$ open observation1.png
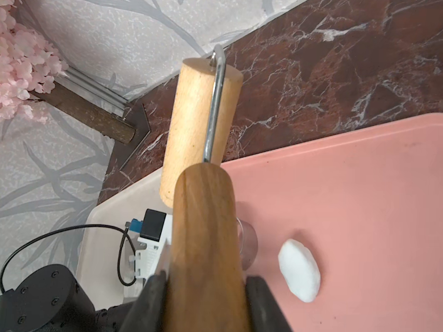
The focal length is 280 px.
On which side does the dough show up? right
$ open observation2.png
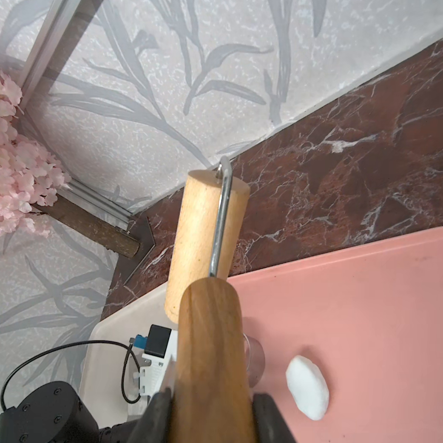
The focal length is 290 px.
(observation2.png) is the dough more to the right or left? right
